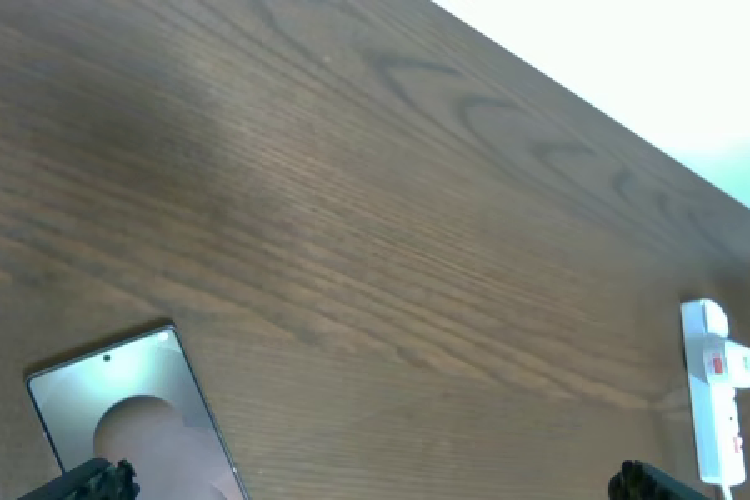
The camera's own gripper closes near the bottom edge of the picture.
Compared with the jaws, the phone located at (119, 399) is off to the left.
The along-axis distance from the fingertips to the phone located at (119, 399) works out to 15.6 centimeters.
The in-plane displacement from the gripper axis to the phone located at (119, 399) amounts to 13.0 centimeters left and 9.6 centimeters down.
